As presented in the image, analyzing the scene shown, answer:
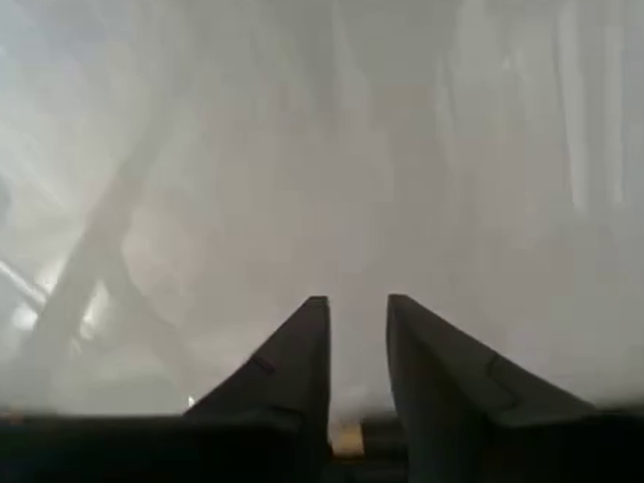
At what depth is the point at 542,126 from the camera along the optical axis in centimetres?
12.1

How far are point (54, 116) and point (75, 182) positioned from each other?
0.022 metres

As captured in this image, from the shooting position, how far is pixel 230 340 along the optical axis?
0.644 feet

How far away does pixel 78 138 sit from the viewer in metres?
0.129

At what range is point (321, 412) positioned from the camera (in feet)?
0.271

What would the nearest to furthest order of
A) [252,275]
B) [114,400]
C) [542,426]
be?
[542,426] < [252,275] < [114,400]

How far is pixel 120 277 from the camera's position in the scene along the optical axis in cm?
17.2

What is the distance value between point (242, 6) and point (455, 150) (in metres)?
0.065

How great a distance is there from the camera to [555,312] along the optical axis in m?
0.173

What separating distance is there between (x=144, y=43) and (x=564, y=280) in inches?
5.79

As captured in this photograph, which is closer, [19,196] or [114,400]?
[19,196]

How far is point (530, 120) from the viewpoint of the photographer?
120 millimetres

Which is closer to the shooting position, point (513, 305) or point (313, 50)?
point (313, 50)

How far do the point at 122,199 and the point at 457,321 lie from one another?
12.5 centimetres

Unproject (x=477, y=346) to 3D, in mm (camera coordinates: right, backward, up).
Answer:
(26, -78, -17)

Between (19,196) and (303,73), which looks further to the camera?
(19,196)

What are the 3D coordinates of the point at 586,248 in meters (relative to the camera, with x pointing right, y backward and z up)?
(0.083, -0.150, -0.002)

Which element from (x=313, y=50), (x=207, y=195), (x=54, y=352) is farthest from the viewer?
(x=54, y=352)

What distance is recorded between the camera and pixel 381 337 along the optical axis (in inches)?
7.41

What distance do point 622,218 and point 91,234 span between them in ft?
0.549

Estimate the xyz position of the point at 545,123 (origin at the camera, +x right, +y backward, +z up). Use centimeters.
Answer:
(5.7, -12.1, 3.0)

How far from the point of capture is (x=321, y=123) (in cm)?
12.3
